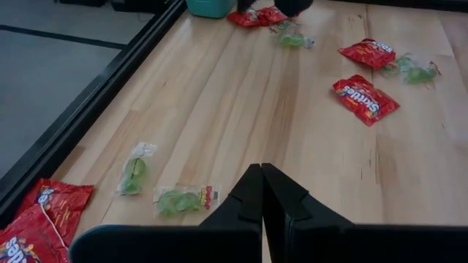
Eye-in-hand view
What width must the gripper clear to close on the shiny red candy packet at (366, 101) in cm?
Roughly 8.1 cm
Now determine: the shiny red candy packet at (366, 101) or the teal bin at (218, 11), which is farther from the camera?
The teal bin
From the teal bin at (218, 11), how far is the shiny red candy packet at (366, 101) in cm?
Roughly 33.6 cm
